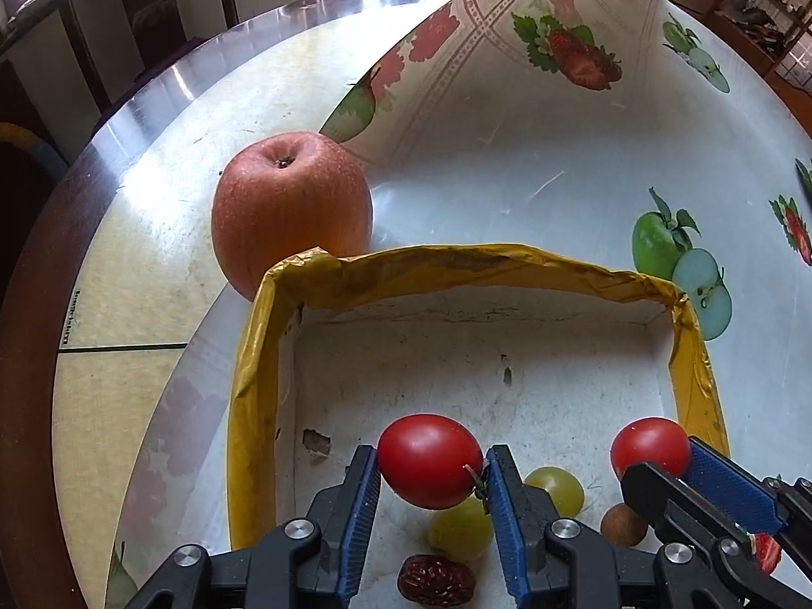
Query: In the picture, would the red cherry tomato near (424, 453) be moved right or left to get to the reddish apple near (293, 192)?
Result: Left
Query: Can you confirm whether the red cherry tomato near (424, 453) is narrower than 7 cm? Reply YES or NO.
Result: YES
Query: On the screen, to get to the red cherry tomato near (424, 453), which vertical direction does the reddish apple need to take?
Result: Down
